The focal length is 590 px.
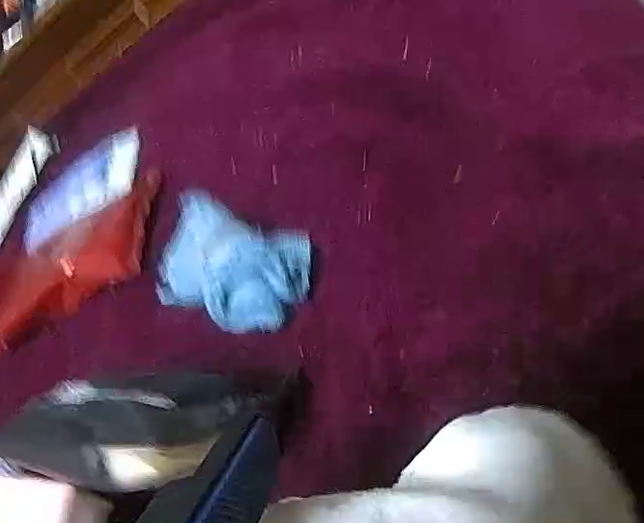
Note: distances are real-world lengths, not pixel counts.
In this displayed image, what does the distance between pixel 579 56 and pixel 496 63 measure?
3.8 centimetres

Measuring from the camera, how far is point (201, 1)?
22.05 inches

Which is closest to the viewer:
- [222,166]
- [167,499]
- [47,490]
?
[167,499]

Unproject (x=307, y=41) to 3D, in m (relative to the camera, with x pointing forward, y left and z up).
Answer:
(0.362, 0.014, 0.140)

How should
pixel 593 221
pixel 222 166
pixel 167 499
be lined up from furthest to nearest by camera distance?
1. pixel 222 166
2. pixel 593 221
3. pixel 167 499

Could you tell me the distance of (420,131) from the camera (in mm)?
239

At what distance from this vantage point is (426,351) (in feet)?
0.588

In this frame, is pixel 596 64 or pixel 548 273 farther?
pixel 596 64

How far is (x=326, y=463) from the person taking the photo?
0.586 feet

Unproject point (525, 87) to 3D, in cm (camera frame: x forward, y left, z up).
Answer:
(21.1, -7.6, 6.8)

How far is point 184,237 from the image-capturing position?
0.811 ft

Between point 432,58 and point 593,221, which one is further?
point 432,58

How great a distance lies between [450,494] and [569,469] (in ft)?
0.089

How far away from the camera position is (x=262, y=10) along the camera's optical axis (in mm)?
451

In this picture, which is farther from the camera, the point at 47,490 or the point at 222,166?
the point at 222,166

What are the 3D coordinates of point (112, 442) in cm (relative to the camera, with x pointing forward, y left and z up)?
(16.4, 6.5, -5.3)

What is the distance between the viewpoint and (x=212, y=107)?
392mm

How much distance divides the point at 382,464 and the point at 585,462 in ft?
0.218

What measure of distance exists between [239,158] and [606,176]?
211mm

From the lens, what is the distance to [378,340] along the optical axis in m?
0.193

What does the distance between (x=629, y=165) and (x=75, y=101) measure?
24.32 inches

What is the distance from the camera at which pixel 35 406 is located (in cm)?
20.0

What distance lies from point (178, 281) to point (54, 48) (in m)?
1.104
